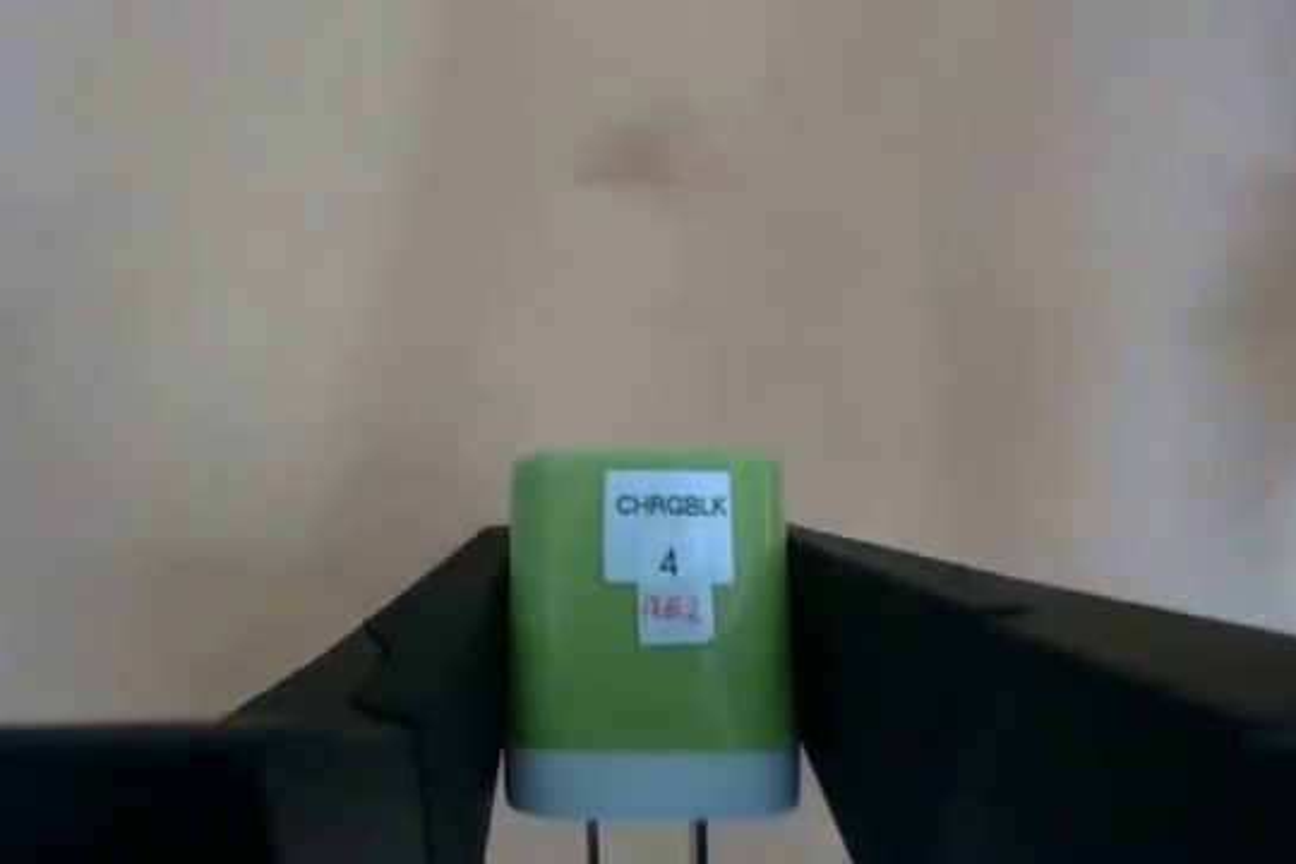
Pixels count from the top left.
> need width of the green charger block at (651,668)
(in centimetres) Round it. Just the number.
3
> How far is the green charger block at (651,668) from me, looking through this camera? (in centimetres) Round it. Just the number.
8
